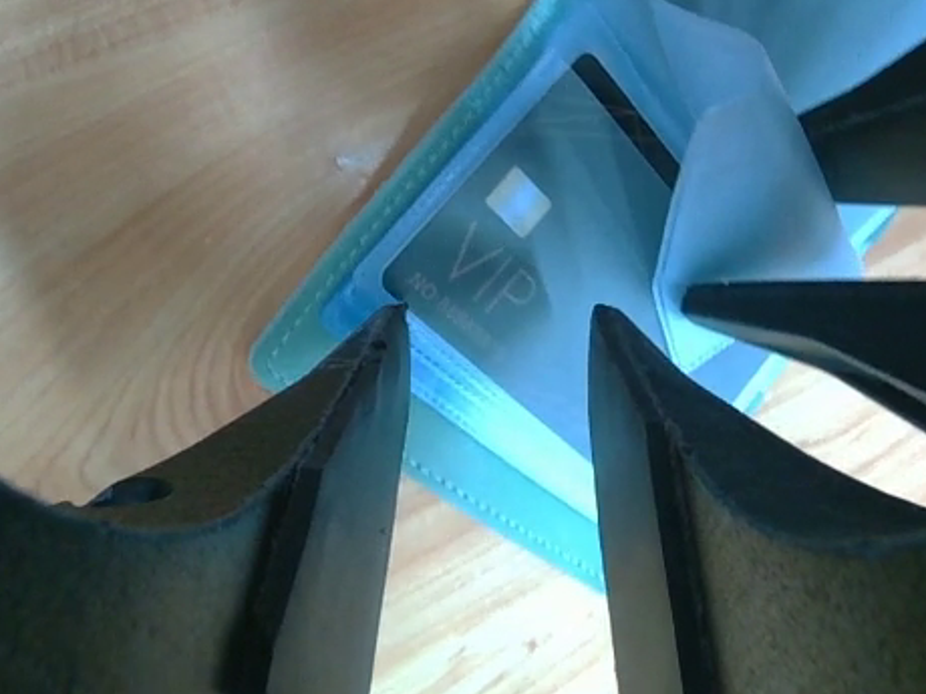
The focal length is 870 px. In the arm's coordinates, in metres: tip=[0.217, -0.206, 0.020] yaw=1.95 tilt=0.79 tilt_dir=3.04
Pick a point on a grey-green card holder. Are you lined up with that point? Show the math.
Grey-green card holder: pixel (383, 258)
Where the gripper would land if it went straight down: (475, 310)
Gap right in the image ≈ -0.016 m
Gap up in the image ≈ 0.011 m
Image right, in the arm's axes = (cos(yaw), sin(yaw)) = (cos(1.95), sin(1.95)) = (-0.370, 0.929)
Image up, in the arm's axes = (-sin(yaw), cos(yaw)) = (-0.929, -0.370)
Move = gap right * image right + gap up * image up = -0.016 * (-0.370, 0.929) + 0.011 * (-0.929, -0.370) = (-0.004, -0.019) m
Goal = tip + move = (0.217, -0.206) + (-0.004, -0.019) = (0.213, -0.225) m
Distance to move = sqrt((-0.004)^2 + (-0.019)^2) = 0.019 m
Lined up (within 0.02 m)? 0.019 < 0.02, so yes
